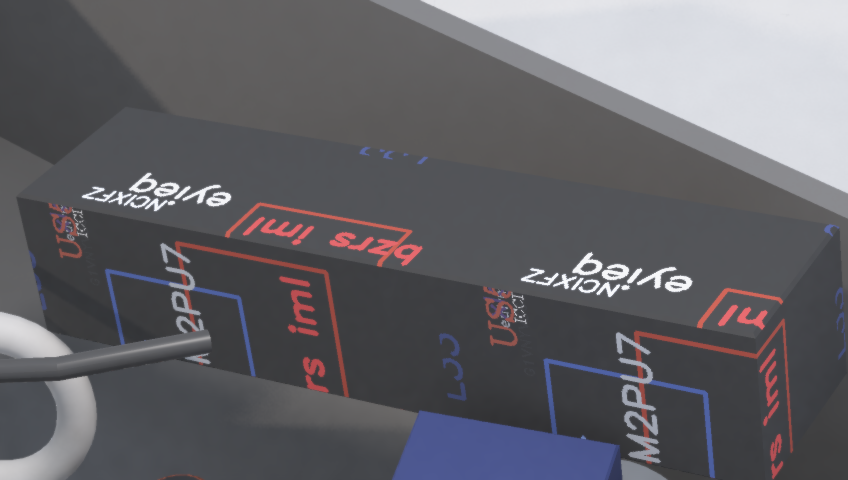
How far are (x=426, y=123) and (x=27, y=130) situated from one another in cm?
16.8

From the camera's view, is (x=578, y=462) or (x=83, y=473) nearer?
(x=578, y=462)

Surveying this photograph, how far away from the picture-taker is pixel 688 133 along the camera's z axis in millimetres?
643

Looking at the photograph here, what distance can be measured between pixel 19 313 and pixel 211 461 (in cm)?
8.2

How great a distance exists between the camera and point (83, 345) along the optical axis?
752mm

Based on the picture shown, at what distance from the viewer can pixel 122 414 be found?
73.1 centimetres

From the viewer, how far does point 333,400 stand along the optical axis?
0.737 metres

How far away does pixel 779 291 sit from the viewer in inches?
21.73

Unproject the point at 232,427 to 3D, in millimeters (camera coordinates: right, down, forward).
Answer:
(-53, 52, 728)

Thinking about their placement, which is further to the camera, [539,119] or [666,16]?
[666,16]

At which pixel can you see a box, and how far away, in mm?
(448, 287), 575 mm

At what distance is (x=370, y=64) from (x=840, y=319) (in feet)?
0.548

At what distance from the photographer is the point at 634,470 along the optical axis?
65.1 centimetres

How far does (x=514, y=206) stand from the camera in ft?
1.954

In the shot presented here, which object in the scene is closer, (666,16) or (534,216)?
(534,216)

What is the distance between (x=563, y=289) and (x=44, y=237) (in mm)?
140

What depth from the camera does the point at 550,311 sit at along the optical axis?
56.4 centimetres

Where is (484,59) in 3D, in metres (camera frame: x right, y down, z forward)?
(0.015, -0.046, 0.667)
